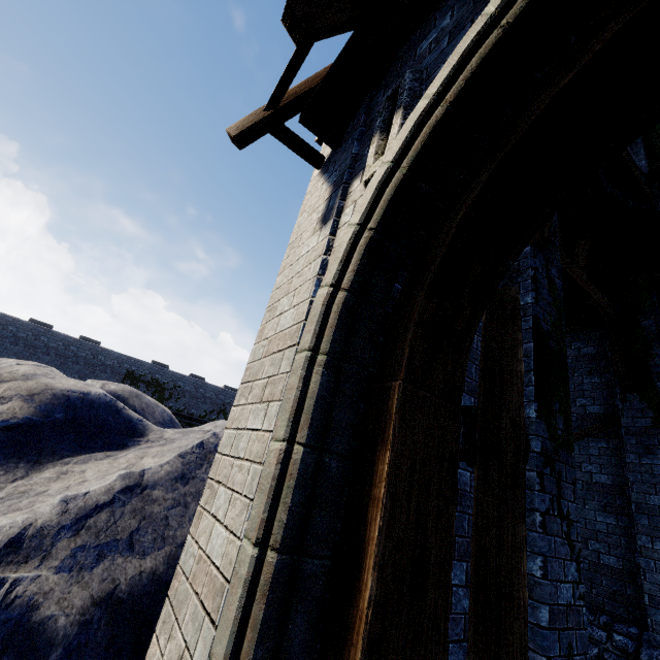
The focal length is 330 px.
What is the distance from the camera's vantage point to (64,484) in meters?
2.87

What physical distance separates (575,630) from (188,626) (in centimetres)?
360

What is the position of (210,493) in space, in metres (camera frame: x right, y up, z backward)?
(-0.85, -1.16, -2.34)

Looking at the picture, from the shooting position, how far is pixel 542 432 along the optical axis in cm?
361

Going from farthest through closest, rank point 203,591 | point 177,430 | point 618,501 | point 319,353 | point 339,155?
point 618,501 > point 177,430 > point 339,155 > point 203,591 > point 319,353

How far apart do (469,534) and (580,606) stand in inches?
58.4

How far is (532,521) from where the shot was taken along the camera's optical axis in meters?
3.29

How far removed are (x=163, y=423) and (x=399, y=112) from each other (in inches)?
220

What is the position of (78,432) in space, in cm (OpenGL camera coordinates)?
(-277, -113, -364)

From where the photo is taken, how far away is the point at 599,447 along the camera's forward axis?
24.8 ft

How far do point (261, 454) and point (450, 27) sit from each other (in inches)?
126

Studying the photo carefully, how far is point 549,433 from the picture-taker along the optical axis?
12.1 feet

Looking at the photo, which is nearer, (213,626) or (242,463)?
(213,626)

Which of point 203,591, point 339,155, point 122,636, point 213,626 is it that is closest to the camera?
point 213,626

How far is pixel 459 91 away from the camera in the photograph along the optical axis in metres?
1.45

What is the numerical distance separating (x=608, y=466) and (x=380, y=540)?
887 centimetres

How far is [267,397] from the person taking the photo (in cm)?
221

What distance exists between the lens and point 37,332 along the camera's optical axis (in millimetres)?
19156

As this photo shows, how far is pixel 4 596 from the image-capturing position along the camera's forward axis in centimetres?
194

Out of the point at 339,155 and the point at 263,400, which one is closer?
the point at 263,400

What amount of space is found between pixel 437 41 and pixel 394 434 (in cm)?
286

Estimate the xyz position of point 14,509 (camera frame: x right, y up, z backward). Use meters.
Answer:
(-2.30, -1.32, -2.41)

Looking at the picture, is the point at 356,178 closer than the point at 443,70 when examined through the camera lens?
No
